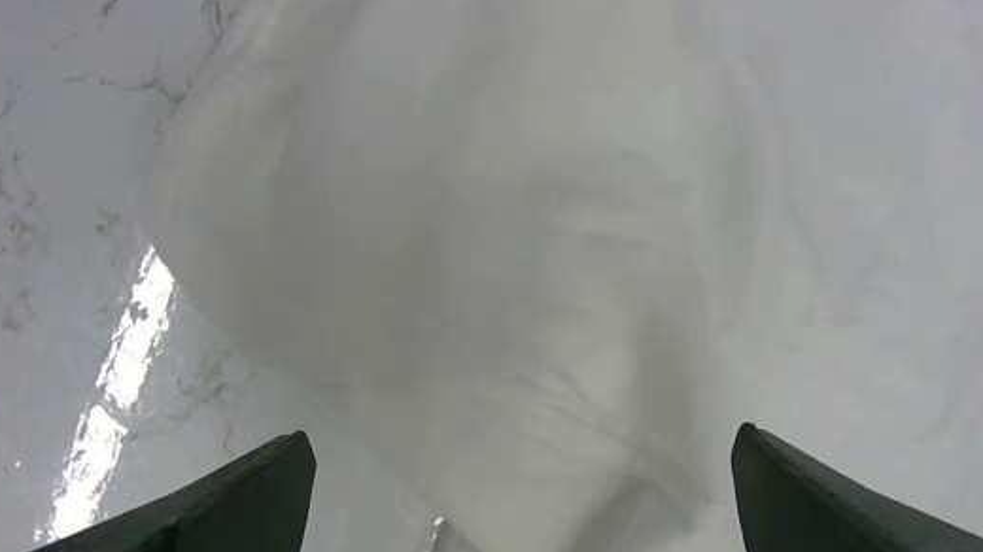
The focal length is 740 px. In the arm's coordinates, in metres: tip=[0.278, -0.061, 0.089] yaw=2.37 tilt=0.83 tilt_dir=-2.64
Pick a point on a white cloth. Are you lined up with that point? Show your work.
White cloth: at (581, 188)
Spot straight below the gripper: (441, 398)
Gap right in the picture: about 0.044 m
Gap up in the picture: about 0.064 m
Picture right, in the arm's axes = (cos(yaw), sin(yaw)) = (cos(2.37), sin(2.37)) = (-0.717, 0.697)
Picture up, in the arm's axes = (-sin(yaw), cos(yaw)) = (-0.697, -0.717)
Move = gap right * picture right + gap up * picture up = 0.044 * (-0.717, 0.697) + 0.064 * (-0.697, -0.717) = (-0.076, -0.015) m
Goal = tip + move = (0.278, -0.061) + (-0.076, -0.015) = (0.202, -0.076) m
Length of the move = sqrt((-0.076)^2 + (-0.015)^2) = 0.077 m
Lined up (within 0.02 m)? 0.077 >= 0.02, so no
